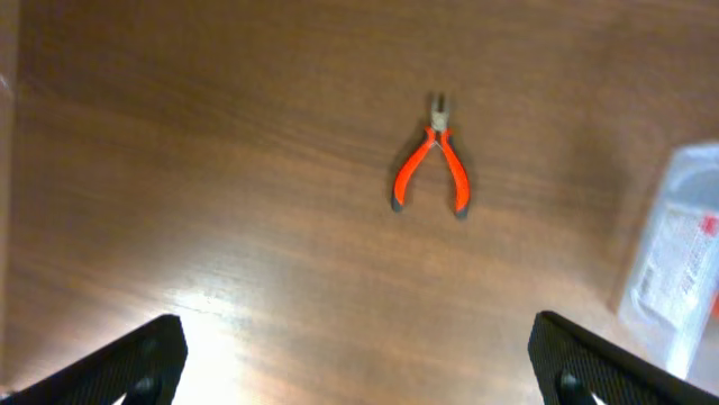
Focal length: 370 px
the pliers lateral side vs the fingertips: right
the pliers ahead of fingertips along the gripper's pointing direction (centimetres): 25.0
